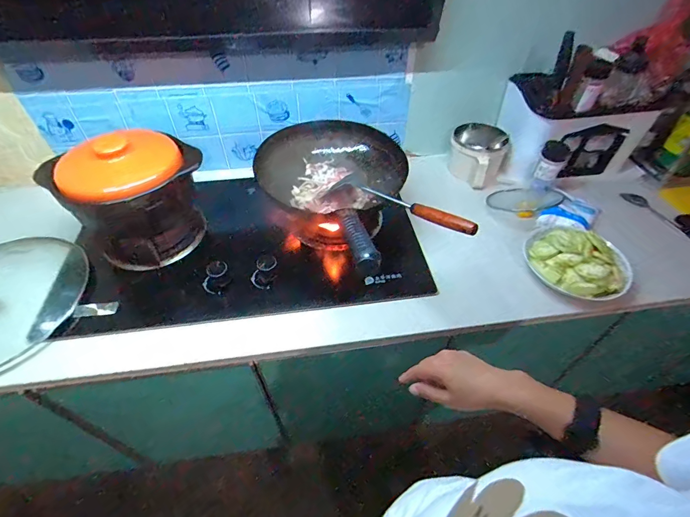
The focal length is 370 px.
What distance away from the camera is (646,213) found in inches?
33.48

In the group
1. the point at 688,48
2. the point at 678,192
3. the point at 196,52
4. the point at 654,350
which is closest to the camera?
the point at 654,350

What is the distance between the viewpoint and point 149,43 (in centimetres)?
76.0

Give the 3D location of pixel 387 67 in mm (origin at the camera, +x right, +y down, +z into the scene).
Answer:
(96, -433, 828)

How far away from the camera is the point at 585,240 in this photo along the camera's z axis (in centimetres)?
69.5

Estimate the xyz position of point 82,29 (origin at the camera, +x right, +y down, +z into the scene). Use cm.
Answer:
(-51.4, -44.9, 71.9)

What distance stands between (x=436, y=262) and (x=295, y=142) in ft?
1.364

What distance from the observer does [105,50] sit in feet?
2.452

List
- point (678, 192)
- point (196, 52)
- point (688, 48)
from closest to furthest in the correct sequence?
1. point (688, 48)
2. point (196, 52)
3. point (678, 192)

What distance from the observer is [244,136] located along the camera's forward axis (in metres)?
0.898

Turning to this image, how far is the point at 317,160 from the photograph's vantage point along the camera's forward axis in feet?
2.757

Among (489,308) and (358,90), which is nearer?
(489,308)

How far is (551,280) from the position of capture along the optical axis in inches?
27.37

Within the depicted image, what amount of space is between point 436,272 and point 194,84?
2.197ft

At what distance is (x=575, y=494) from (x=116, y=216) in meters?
0.776

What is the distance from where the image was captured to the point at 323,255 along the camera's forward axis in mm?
792

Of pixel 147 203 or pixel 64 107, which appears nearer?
pixel 147 203

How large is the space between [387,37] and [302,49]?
0.182 metres

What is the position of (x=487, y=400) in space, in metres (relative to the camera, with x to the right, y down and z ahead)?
(0.168, 0.167, 0.431)

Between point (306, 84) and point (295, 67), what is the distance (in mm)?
42

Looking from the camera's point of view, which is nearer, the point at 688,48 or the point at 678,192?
the point at 688,48

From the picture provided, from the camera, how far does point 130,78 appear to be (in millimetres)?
790

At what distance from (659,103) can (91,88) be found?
1.294 metres
